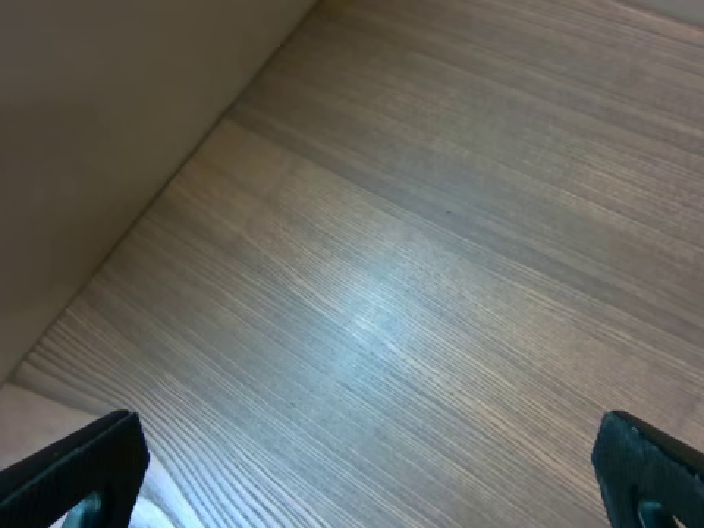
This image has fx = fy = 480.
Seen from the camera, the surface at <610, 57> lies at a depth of 0.402 metres.
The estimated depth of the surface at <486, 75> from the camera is 0.427 metres.
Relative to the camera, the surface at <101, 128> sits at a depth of 0.391 metres.
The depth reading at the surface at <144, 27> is 0.376 metres.
